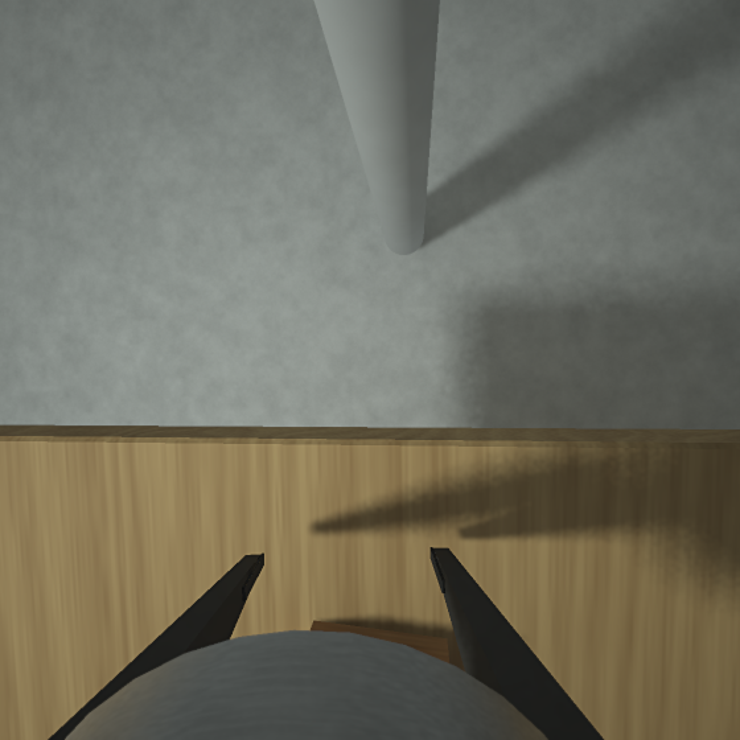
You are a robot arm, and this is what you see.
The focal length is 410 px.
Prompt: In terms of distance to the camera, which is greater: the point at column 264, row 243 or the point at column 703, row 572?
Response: The point at column 264, row 243

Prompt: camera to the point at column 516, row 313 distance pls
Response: 0.937 m

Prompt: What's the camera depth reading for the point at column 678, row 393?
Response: 0.909 m

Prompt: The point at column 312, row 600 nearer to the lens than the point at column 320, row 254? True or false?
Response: True

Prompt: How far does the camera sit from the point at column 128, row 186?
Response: 1.021 m

